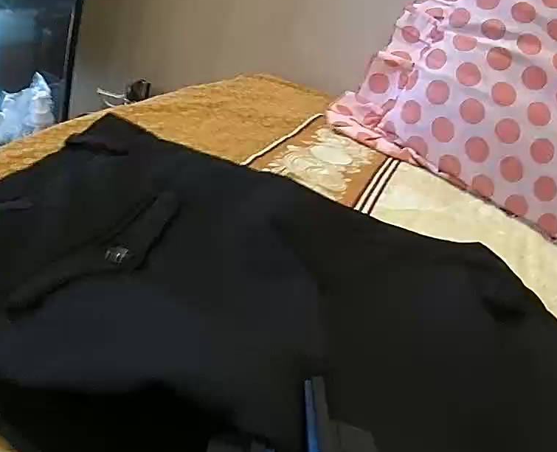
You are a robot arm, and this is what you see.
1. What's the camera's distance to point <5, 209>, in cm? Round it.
I'd say 22 cm.
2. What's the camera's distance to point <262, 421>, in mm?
101 mm, roughly.
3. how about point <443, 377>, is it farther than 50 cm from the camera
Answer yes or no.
no
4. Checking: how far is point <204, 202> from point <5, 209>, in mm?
Just about 118 mm.
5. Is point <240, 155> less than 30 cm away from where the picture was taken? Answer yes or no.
no
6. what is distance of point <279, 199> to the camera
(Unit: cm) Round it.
Its depth is about 29 cm.
